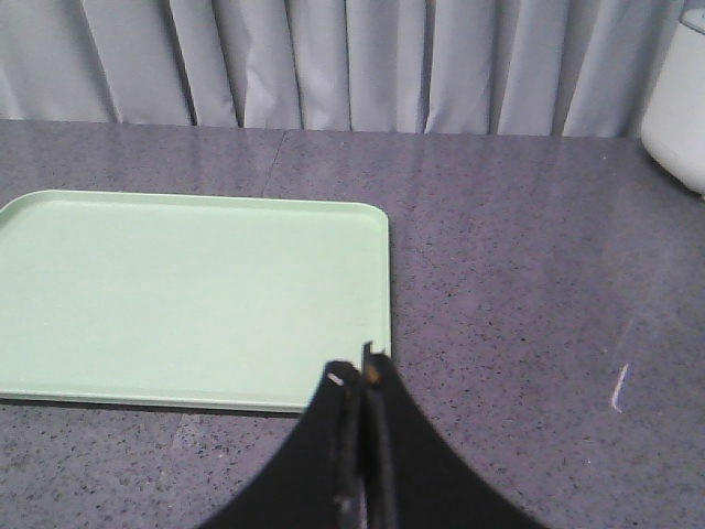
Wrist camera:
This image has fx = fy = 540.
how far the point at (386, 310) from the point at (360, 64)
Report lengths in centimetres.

approx 38.8 cm

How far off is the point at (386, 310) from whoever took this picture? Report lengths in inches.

I'd estimate 16.4 in.

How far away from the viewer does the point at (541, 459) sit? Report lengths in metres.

Around 0.321 m.

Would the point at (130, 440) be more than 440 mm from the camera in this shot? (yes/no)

no

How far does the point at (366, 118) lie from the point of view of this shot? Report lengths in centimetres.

Close to 73.0 cm.

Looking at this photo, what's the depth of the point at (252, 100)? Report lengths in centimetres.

72.9 cm from the camera.

